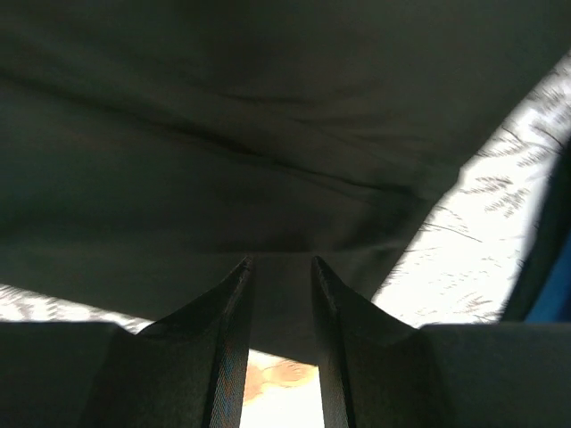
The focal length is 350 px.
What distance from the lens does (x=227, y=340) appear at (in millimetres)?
79

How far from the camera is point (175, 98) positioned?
144 mm

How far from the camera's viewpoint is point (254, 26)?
13.5cm

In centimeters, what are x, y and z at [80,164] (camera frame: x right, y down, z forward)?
(-9.0, -2.3, 15.3)

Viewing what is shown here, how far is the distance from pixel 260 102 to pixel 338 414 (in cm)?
11.9

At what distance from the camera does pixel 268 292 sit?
193 millimetres

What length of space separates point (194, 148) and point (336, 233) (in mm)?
81

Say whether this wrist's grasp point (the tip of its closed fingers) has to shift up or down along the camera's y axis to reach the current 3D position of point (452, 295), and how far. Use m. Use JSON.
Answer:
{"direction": "down", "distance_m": 0.027}

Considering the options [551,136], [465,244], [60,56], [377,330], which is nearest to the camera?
[377,330]

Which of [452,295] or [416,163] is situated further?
[452,295]

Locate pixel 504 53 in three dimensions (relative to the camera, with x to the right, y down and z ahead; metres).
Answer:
(0.093, -0.070, 0.147)

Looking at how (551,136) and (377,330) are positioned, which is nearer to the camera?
(377,330)

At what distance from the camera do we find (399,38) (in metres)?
0.14

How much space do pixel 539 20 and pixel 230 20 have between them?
126 mm

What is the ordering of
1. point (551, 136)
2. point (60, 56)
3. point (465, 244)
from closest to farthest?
point (60, 56)
point (551, 136)
point (465, 244)

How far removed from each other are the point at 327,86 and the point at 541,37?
0.09 metres

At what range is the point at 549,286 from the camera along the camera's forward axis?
181mm

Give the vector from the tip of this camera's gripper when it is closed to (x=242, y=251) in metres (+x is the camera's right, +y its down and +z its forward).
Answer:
(-0.021, -0.002, 0.031)

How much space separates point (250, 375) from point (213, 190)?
12.7 centimetres

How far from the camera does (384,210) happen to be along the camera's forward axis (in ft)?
0.58

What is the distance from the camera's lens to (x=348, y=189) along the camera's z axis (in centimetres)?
17.0

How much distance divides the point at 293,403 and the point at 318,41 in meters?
0.22

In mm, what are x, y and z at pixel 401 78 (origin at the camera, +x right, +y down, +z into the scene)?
(49, -59, 148)

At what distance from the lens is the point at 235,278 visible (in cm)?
11.5

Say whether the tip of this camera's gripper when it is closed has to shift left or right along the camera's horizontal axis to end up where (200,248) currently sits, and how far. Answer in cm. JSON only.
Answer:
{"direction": "left", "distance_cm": 4.2}

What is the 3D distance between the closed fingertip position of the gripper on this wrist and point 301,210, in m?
0.03

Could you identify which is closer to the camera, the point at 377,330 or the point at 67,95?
the point at 377,330
